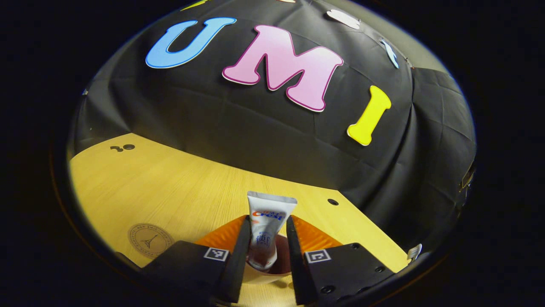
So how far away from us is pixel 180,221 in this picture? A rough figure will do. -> I'd estimate 8 in.
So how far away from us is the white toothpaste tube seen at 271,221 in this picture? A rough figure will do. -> I'd estimate 4 in.
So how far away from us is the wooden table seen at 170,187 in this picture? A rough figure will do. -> I'd estimate 11 in.
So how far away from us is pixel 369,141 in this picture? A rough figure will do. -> I'd estimate 20 in.
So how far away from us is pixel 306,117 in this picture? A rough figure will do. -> I'd estimate 17 in.
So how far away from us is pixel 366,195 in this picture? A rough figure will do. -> I'd estimate 26 in.
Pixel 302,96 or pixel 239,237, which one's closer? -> Pixel 239,237, it seems.
